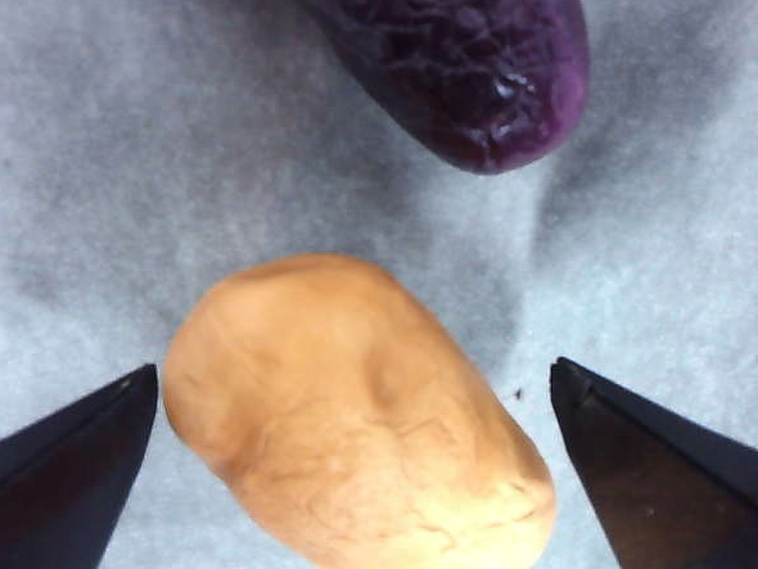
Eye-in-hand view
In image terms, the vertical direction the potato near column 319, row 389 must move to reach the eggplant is up.
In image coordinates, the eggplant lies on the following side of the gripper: right.
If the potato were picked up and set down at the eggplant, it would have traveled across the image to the right.
